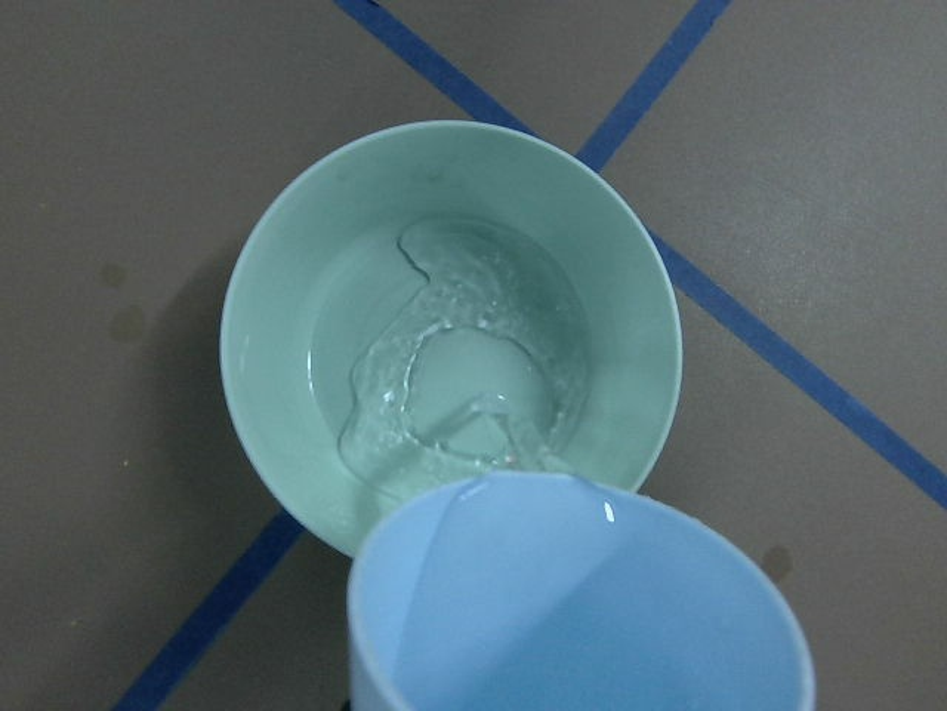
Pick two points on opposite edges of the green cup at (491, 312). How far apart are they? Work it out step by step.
Real size ~ 12.0 cm
Opposite edges: (222, 374), (665, 273)
Size in the image = sqrt((665 - 222)**2 + (374 - 273)**2) = 454 px
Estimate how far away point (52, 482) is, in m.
0.204
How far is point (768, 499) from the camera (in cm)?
22.9
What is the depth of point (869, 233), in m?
0.246
